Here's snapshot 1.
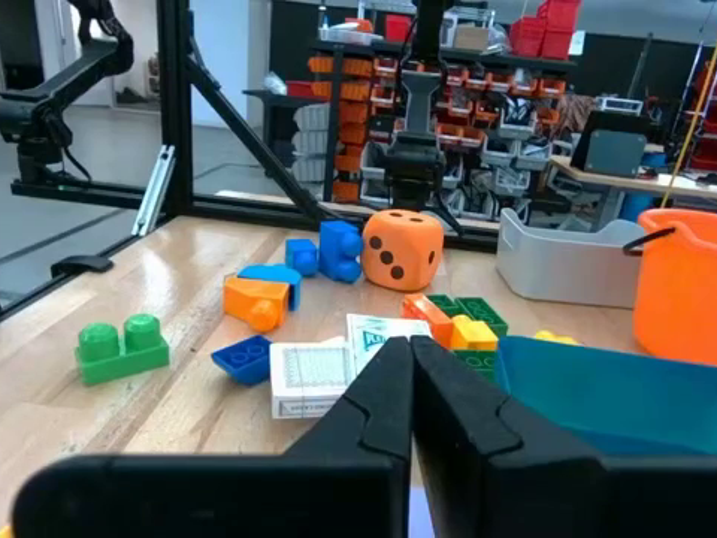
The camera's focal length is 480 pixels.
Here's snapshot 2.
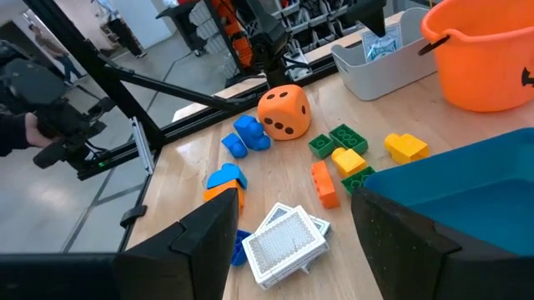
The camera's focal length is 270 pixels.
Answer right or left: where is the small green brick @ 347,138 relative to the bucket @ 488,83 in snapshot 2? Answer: Left.
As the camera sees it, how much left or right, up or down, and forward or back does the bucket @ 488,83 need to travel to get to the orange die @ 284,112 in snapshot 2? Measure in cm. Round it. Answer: 25 centimeters to the left; 2 centimeters down; 15 centimeters forward.
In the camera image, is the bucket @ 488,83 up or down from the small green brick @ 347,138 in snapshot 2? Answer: Up.
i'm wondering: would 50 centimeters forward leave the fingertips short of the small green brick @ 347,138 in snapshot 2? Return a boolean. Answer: False
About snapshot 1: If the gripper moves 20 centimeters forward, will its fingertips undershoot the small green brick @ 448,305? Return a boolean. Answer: True
